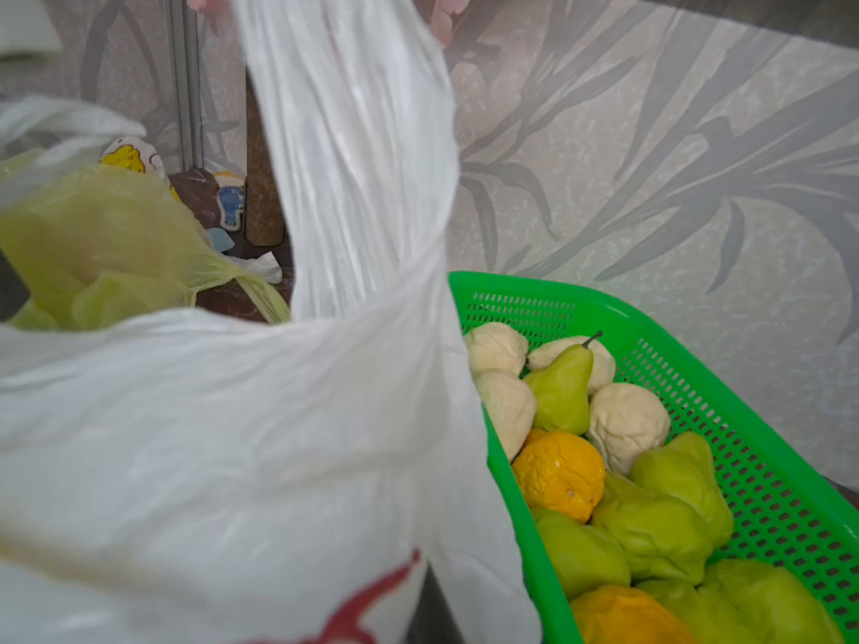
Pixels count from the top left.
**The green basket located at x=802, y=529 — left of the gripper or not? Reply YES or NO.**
NO

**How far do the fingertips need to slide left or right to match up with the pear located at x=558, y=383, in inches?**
6.7 in to the right, approximately.

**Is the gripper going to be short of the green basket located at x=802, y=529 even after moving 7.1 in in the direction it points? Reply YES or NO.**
NO

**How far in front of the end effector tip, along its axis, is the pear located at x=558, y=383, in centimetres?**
The pear located at x=558, y=383 is 24.8 cm ahead.

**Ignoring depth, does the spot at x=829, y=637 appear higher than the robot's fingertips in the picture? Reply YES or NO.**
NO.

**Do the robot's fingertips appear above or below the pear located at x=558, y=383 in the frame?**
The robot's fingertips appear below the pear located at x=558, y=383 in the frame.

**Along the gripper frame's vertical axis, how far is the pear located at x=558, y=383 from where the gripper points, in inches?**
The gripper's vertical error to the pear located at x=558, y=383, expressed in its own frame, is 4.4 in down.

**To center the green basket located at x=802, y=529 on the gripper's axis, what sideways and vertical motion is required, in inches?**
The gripper should go 12.3 in to the right and 6.2 in down.

